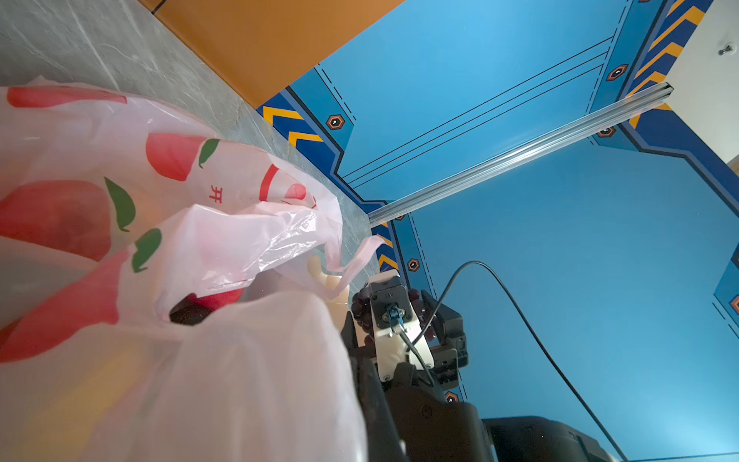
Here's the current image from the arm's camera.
> please estimate depth for pixel (x=164, y=87)
I need it in centimetres. Use a full sentence.
The camera sees pixel (x=164, y=87) at a depth of 35.3 centimeters.
> Relative to the camera, is pixel (x=447, y=168) farther off than pixel (x=61, y=54)?
yes
> Please determine how far apart pixel (x=164, y=87) and pixel (x=519, y=153) are. I need it in centimetres. Use a full sentence.
As the crow flies, pixel (x=164, y=87) to pixel (x=519, y=153) is 93.8 centimeters.
> Give the depth of pixel (x=627, y=125) relative to the camera. I need it in centimetres. Use a full sentence.
The distance from the camera to pixel (x=627, y=125) is 76.5 centimeters.
> Between pixel (x=547, y=224) and pixel (x=61, y=54), what's the distance? I need it in centimetres. Use a full sentence.
Pixel (x=61, y=54) lies at a distance from pixel (x=547, y=224) of about 102.6 centimeters.
> What's the depth of pixel (x=547, y=208) in this frame? I need it in centimetres. Use a full sentence.
From the viewpoint of this photo, pixel (x=547, y=208) is 79.5 centimeters away.
